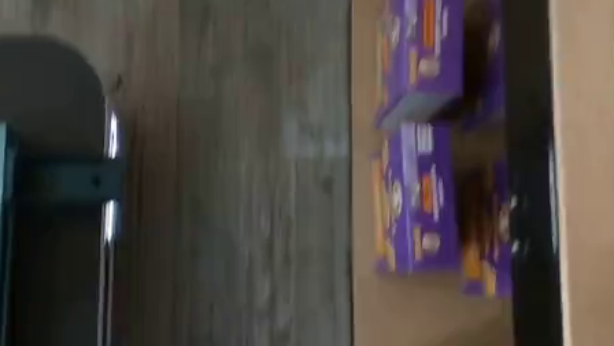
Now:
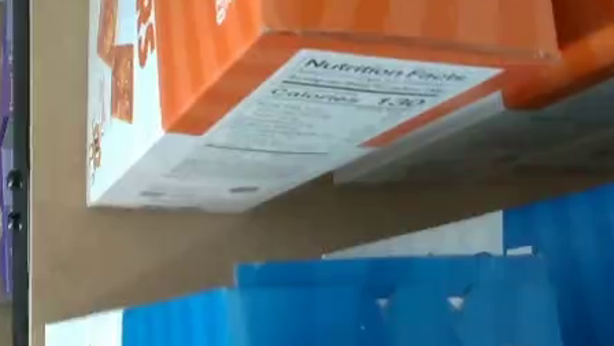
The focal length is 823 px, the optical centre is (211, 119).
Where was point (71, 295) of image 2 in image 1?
[611, 343]
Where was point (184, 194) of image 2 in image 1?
out of view
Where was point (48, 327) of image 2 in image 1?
out of view
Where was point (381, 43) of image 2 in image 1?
out of view
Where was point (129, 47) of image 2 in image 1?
out of view
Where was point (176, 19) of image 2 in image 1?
out of view
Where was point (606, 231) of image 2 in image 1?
out of view
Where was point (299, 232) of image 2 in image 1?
out of view
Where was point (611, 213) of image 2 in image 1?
out of view
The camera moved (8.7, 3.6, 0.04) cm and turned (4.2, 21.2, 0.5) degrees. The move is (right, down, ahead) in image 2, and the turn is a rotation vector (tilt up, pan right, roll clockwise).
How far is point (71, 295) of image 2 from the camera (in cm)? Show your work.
In image 1: (611, 343)
Lens distortion: small
Corrected for the turn = (611, 343) rotated by (-4.2, -21.2, -0.5) degrees = (285, 382)
Shift in x = 285 − 71 = 214 px
Pixels from centre = 285 − 211 = 74 px
Depth = (focal length × move right − pixels from centre × move ahead) / shift = (823 × 8.7 − 74 × 0.04) / 214 = (7160.1 − 2.96) / 214 = 7157.14 / 214 = 33.4 cm
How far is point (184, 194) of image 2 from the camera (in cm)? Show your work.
In image 1: out of view, so can't triangulate
Estimated depth ≈ 32.4 cm
